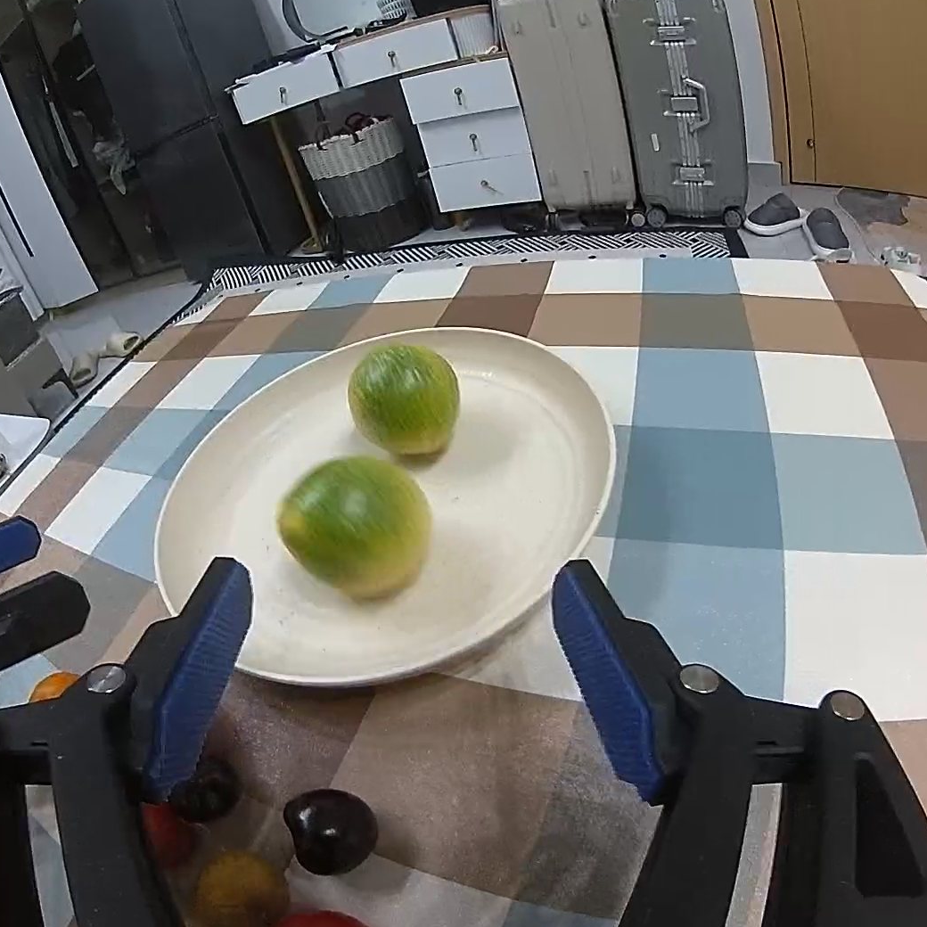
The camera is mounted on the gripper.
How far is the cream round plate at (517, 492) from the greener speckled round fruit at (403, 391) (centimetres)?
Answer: 6.7
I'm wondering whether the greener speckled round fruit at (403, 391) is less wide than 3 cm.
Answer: nope
